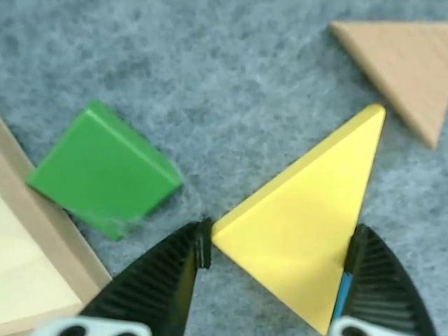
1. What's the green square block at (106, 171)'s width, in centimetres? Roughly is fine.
Maybe 3 cm.
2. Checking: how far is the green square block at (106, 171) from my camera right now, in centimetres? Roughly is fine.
Somewhere near 10 cm.
